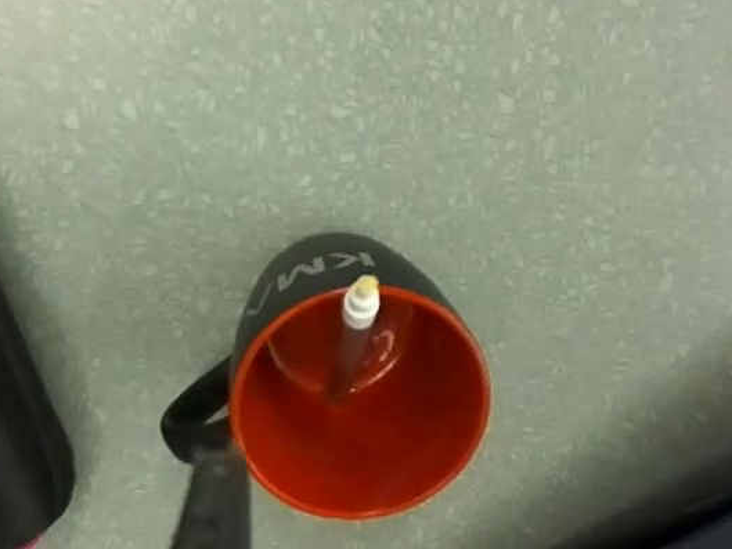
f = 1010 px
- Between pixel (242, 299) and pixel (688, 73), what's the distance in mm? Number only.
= 195
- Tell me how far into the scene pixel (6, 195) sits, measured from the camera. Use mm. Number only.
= 387
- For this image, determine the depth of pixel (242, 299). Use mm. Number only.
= 414
